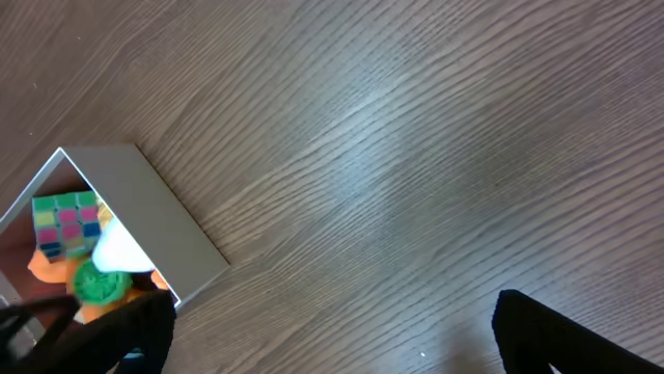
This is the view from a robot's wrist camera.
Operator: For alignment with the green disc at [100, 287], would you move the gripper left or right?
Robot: left
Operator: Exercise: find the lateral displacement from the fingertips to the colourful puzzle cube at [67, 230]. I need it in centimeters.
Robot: left: 28.9 centimetres
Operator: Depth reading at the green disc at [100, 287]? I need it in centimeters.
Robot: 36.9 centimetres
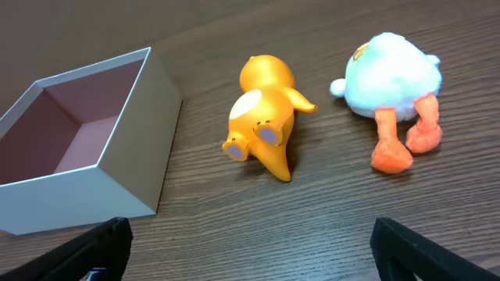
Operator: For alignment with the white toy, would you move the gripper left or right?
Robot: right
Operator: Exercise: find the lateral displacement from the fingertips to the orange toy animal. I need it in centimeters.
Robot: right: 1.1 centimetres
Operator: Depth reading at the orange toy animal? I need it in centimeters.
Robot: 21.7 centimetres
